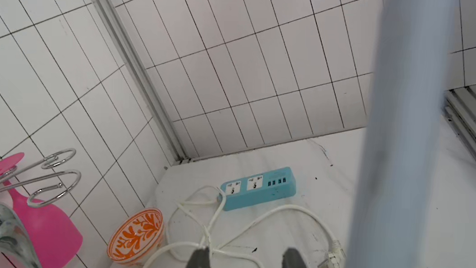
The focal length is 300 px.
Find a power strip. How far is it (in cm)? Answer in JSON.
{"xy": [270, 186], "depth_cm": 58.0}
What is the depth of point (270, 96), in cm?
76.0
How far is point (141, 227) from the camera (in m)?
0.61
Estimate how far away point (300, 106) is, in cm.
75.9
